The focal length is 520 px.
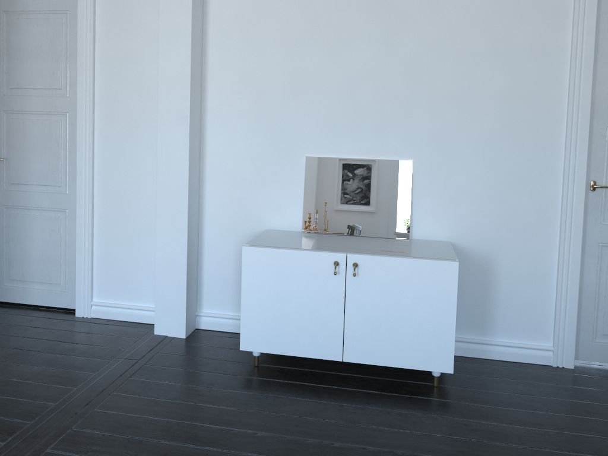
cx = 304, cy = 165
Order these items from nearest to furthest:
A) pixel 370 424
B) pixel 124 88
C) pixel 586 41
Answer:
pixel 370 424 < pixel 586 41 < pixel 124 88

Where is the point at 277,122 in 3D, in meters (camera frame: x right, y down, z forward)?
(-0.18, -0.29, 3.50)

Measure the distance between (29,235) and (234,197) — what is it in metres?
1.67

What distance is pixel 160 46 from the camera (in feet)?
11.2

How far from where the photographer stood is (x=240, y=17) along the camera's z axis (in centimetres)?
351

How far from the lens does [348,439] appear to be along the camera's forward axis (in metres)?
2.39

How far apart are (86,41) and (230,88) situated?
1.11m

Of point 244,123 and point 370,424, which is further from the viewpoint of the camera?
point 244,123

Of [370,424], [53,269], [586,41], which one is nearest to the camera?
[370,424]

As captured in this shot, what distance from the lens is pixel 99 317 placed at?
3.80 meters

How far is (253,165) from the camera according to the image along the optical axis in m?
3.55

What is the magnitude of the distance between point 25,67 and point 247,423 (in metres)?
3.01

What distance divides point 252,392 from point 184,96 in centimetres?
184

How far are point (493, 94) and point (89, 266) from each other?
301cm

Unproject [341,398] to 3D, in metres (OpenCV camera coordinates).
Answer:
(0.20, 1.23, 2.76)

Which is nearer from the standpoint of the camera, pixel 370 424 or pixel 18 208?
pixel 370 424

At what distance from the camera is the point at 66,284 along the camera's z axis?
392 cm

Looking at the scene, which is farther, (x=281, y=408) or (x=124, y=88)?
(x=124, y=88)

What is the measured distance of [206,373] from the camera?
3.00 metres

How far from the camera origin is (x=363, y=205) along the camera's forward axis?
3.39m

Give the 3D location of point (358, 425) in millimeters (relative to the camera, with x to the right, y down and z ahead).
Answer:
(264, 1248, 2513)

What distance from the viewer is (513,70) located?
3.21 m

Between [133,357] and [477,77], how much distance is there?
2717mm
